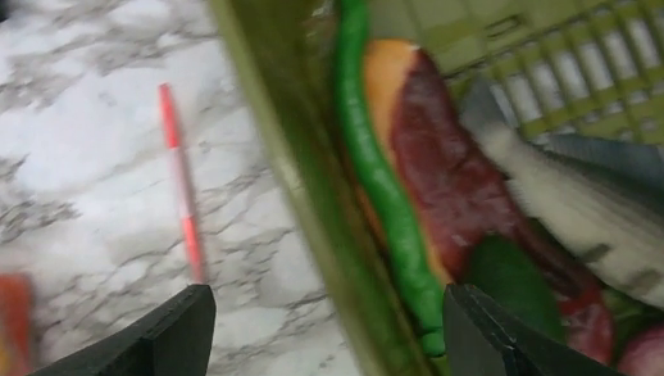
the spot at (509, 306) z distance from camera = 10.6 inches
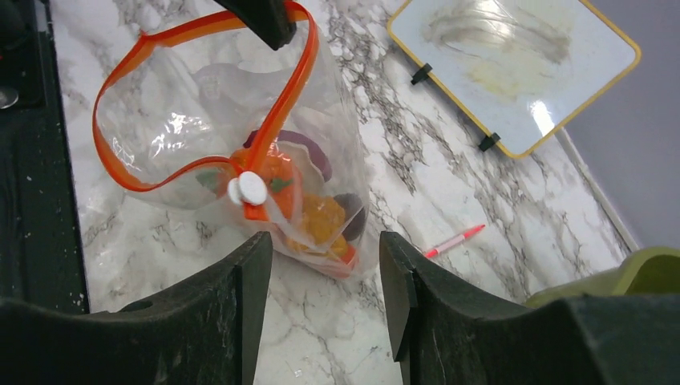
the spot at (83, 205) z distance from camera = 13.8 inches
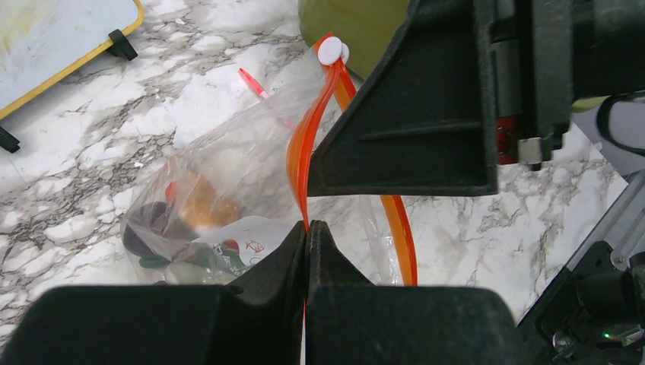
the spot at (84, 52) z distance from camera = 13.2 inches
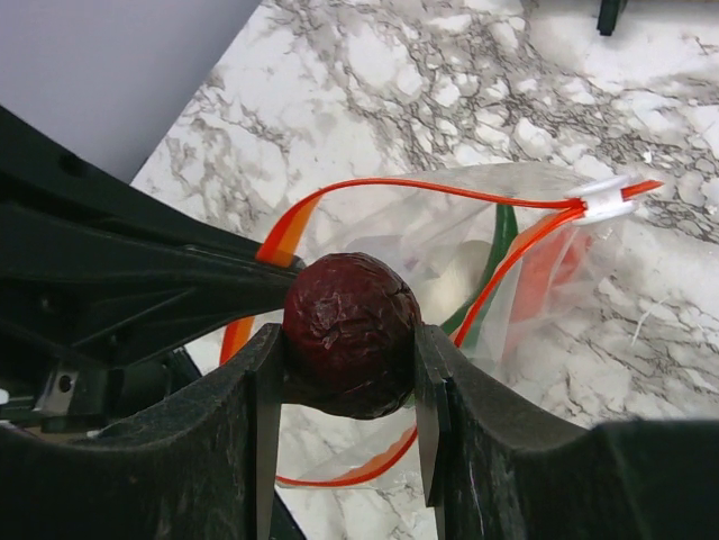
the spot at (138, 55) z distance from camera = 22.6 inches
